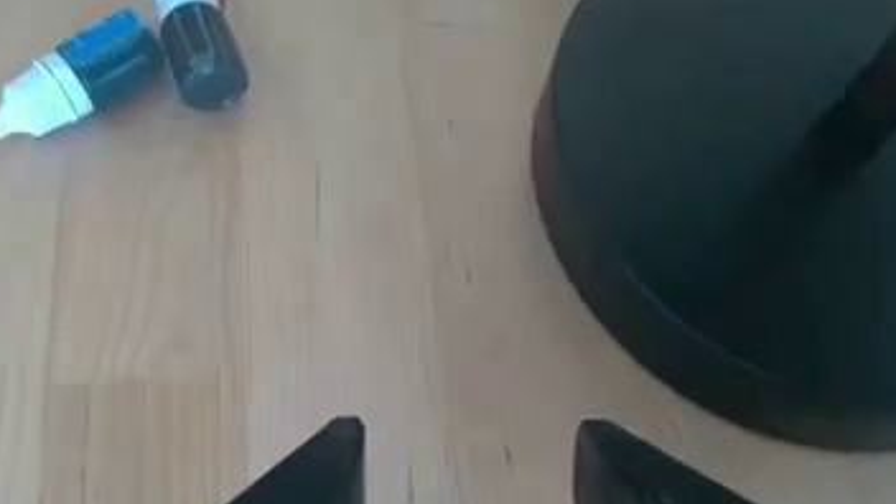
Question: In the end effector's frame, what displacement reaches the small dark food coloring bottle at <197, 36>, in centimetres? No need to be exact. Answer in a sentence.
Answer: The end effector reaches the small dark food coloring bottle at <197, 36> with its fingertips after moving 6 cm left, 5 cm up and 13 cm forward.

Question: Along the direction of approach, how far does the white cap at <44, 105> lie ahead of the tips, in centimetres? No need to be exact. Answer in a sentence.
Answer: The remaining forward travel before the fingers are even with the white cap at <44, 105> is 12 cm.

Question: Relative to the hand, does the white cap at <44, 105> fall on the left or right? Answer in a sentence.
Answer: To center on the white cap at <44, 105>, the arm must translate left.

Question: As seen by the hand camera, should the hand move up or down to line up on the white cap at <44, 105>? Answer in a sentence.
Answer: Judging by the wrist camera, the tool tip reaches alignment with the white cap at <44, 105> by moving up.

